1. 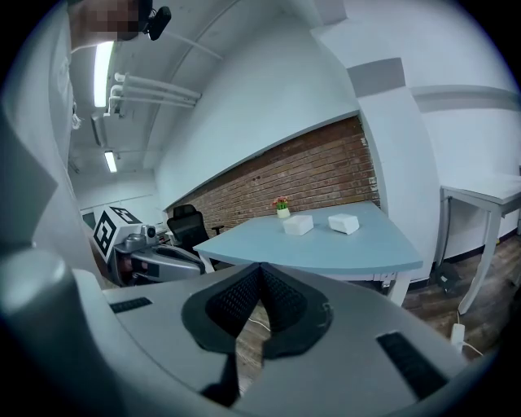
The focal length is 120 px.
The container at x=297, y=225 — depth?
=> 0.59 m
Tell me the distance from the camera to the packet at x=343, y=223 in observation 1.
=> 0.44 m
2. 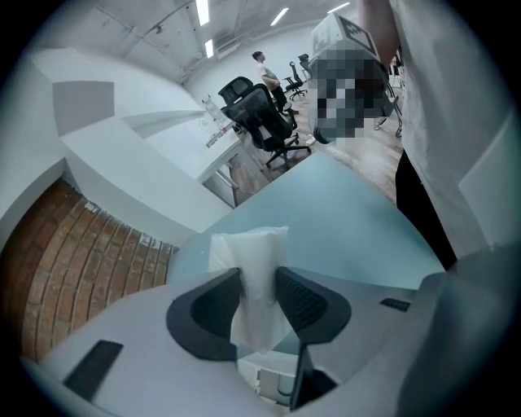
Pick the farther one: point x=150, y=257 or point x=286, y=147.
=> Point x=286, y=147
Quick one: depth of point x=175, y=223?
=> 0.50 m
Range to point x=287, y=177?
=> 0.36 m
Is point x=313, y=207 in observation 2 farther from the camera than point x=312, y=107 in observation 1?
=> No
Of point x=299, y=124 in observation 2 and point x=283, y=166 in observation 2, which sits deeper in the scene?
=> Point x=299, y=124 in observation 2
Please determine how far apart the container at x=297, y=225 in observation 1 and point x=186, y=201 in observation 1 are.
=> 2.73 m
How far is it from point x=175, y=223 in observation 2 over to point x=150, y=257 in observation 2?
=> 0.21 m
